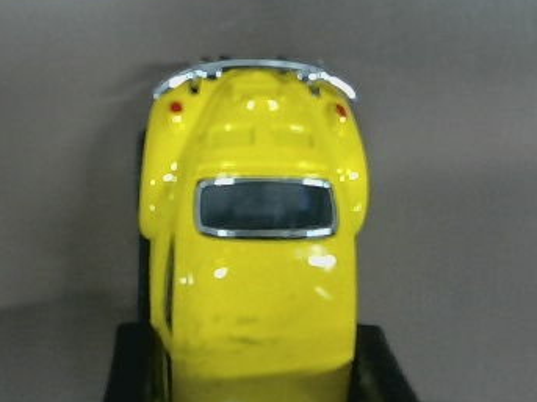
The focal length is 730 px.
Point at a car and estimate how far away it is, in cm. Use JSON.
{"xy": [254, 161], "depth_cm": 13.8}
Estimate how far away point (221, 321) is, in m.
0.14
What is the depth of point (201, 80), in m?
0.15
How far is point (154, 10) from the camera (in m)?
0.16
